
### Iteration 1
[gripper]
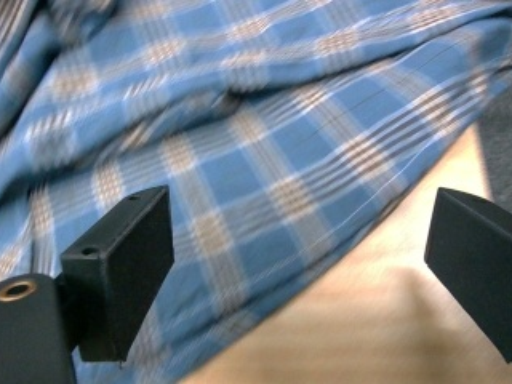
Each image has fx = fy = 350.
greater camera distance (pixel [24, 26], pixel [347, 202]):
pixel [24, 26]
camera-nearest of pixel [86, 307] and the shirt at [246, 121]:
pixel [86, 307]

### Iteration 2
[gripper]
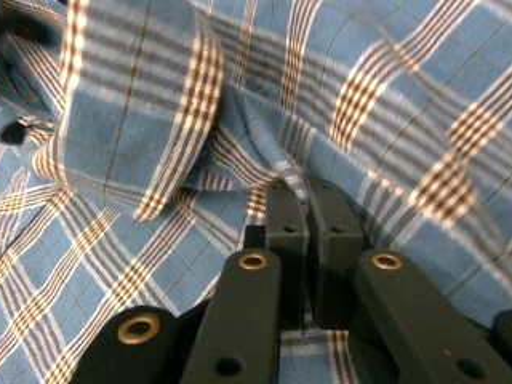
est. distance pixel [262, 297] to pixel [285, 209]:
0.034 meters
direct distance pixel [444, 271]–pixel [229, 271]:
0.053 meters
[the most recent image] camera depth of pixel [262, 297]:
0.062 meters

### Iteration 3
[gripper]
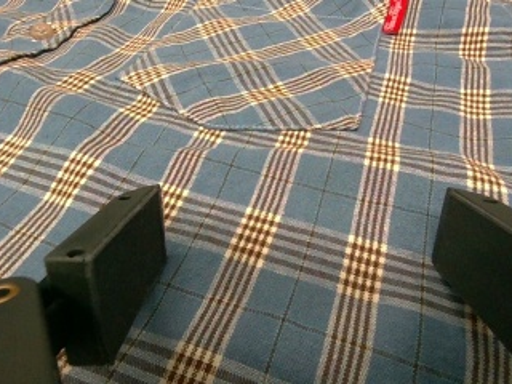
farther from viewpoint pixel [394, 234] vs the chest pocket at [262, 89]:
the chest pocket at [262, 89]
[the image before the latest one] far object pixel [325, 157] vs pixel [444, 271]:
pixel [325, 157]
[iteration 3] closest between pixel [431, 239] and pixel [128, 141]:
pixel [431, 239]
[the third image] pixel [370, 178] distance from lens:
0.119 meters
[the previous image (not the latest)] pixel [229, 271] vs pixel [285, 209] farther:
pixel [285, 209]
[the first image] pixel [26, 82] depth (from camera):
0.163 meters
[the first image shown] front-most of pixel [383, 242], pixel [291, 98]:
pixel [383, 242]
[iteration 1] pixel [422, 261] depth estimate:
0.114 meters
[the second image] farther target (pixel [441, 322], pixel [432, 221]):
pixel [432, 221]
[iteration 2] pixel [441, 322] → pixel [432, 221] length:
0.038 meters
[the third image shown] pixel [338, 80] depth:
0.156 meters
